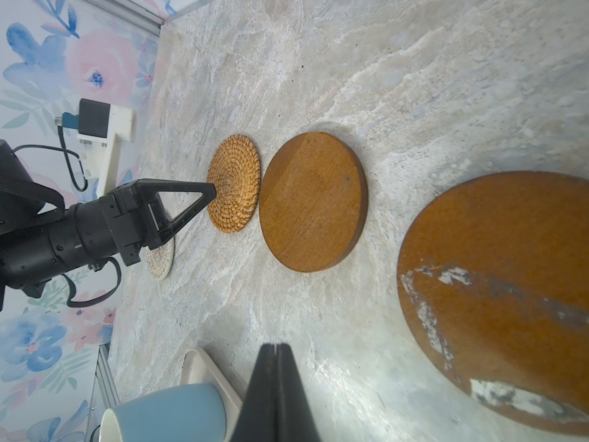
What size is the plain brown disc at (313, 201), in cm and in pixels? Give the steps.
Real size ≈ 10.6 cm
Opposite edges: (313, 132), (313, 271)
Size in pixels = 271 - 132 = 139 px
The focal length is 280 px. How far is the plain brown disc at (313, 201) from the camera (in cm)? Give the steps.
Depth = focal length * real size / size in pixels = 280 * 10.6 / 139 = 21.4 cm
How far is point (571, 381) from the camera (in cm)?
11.6
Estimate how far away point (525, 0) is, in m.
0.145
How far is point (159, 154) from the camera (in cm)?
50.3
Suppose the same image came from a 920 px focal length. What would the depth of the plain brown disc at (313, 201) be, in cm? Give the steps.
Depth = focal length * real size / size in pixels = 920 * 10.6 / 139 = 70.2 cm
